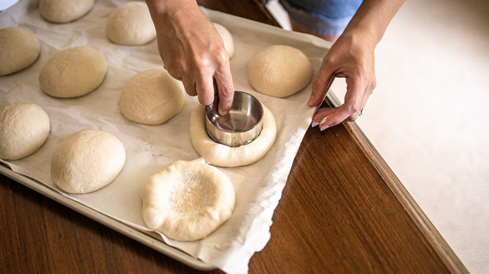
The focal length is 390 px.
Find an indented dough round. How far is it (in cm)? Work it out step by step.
Location: (187, 199)
Opposite edges: (143, 207), (233, 193)
Size in the image = sqrt((233 - 143)^2 + (207 - 193)^2) = 91 px
Actual size ≈ 10.5 cm
Distance from the camera = focal length * actual size / size in the image = 390 * 10.5 / 91 = 45.0 cm
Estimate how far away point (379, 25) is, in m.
0.521
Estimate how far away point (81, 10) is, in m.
0.667
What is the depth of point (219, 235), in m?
0.427
